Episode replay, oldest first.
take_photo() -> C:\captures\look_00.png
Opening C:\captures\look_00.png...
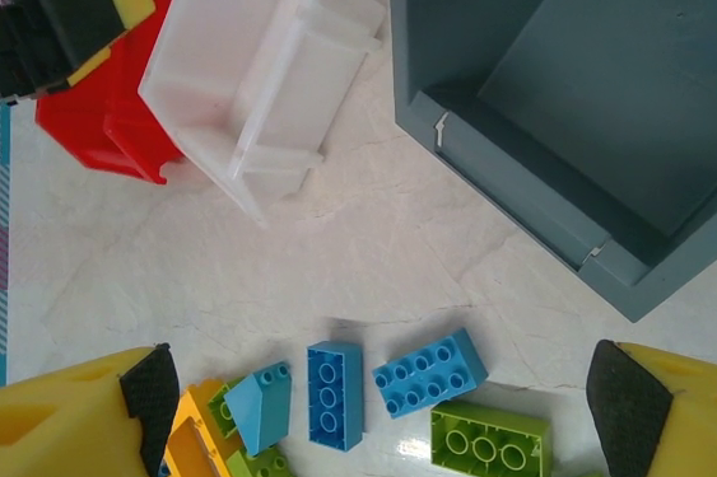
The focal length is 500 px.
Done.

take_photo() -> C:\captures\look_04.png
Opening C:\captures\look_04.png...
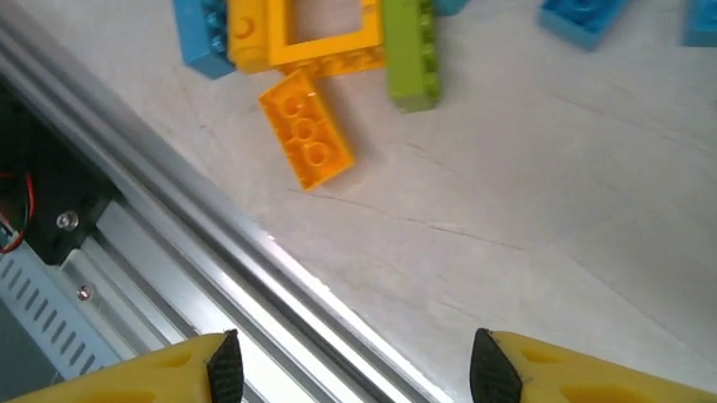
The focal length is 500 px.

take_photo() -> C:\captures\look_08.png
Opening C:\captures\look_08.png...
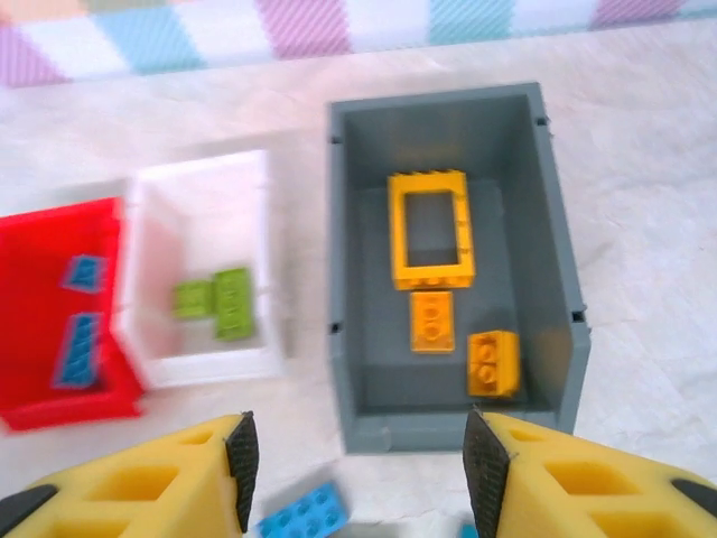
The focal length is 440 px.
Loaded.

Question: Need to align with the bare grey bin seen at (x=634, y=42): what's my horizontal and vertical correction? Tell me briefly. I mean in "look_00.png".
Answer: Adjust 13.0 centimeters right and 2.5 centimeters up.

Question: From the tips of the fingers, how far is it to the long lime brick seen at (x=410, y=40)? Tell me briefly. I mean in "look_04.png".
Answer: Something like 18.9 centimeters.

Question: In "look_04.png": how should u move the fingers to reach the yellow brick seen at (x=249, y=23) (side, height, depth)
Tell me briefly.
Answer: You'd move 5.8 centimeters left, 2.3 centimeters up and 22.1 centimeters forward.

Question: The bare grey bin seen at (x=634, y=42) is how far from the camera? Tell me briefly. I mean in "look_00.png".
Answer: The bare grey bin seen at (x=634, y=42) sits about 25.2 centimeters away.

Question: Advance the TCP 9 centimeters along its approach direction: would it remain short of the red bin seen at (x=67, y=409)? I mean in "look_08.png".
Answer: Yes.

